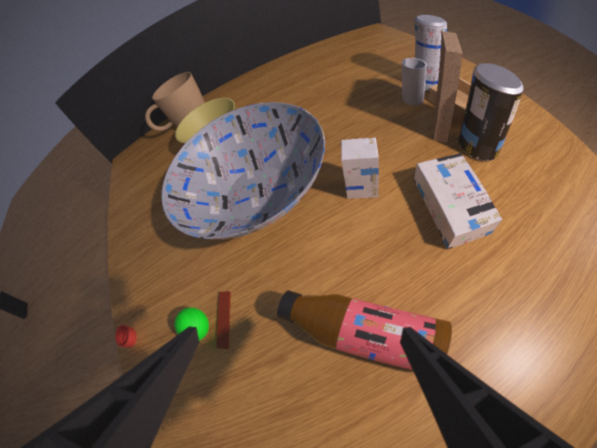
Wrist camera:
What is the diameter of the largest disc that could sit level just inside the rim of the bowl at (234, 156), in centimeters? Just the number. 21.1
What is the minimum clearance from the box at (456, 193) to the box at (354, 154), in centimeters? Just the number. 4.8
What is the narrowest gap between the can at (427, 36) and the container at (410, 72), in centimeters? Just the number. 1.5
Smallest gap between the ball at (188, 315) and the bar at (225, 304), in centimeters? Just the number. 0.9
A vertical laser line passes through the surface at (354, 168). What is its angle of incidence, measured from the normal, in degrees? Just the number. 90
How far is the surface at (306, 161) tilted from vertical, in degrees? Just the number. 44
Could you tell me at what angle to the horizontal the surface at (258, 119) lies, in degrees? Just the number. 55
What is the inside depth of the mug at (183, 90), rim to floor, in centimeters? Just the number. 8.9
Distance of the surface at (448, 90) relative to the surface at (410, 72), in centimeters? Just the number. 9.9
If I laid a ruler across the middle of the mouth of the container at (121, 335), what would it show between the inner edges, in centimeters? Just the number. 2.9
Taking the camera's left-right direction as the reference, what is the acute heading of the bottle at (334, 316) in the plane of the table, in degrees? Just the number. 21
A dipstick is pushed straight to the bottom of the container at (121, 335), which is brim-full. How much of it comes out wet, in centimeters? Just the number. 1.2
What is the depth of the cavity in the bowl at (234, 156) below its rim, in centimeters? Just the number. 7.1
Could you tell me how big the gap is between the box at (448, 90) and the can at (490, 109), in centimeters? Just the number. 1.8
